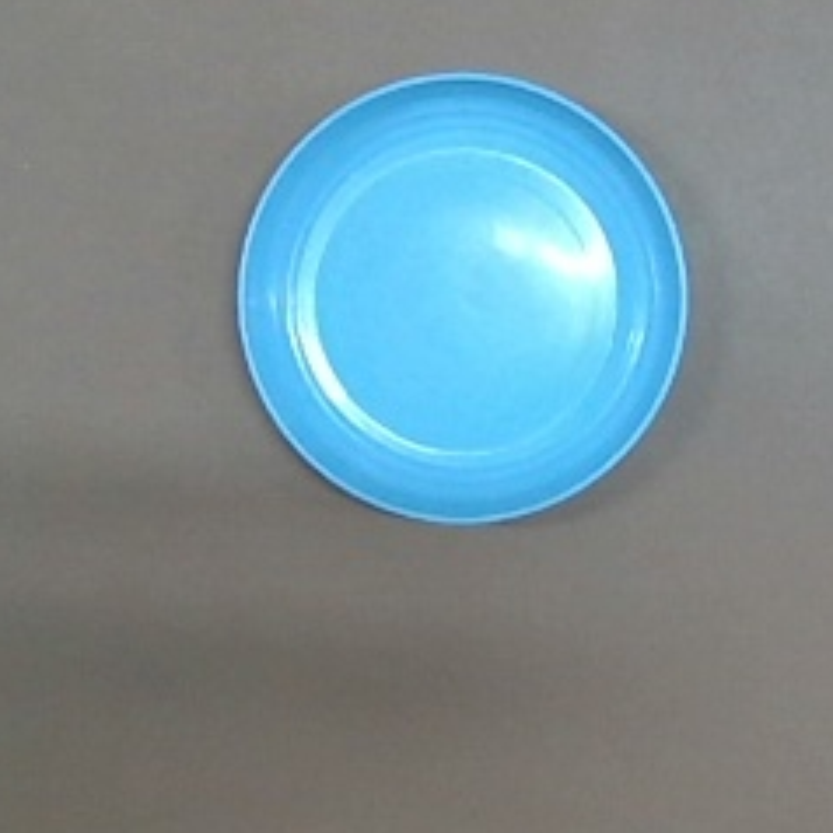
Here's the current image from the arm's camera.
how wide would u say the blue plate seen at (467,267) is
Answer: 19.6 centimeters
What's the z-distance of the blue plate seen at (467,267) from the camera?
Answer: 61.2 centimeters
